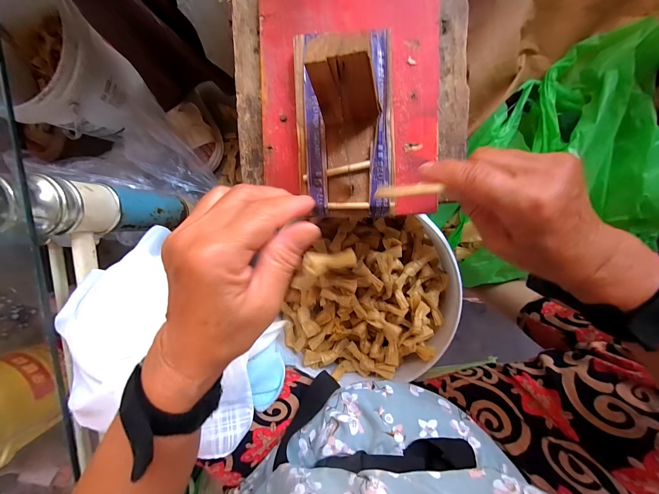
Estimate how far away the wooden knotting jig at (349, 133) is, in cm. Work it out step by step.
Edges: (342, 32), (348, 214)
Actual size ~ 14.2 cm
Apparent size = sqrt((348 - 342)**2 + (214 - 32)**2) = 182 px
Focal length ~ 280 px
Depth = focal length * actual size / apparent size = 280 * 14.2 / 182 = 21.8 cm
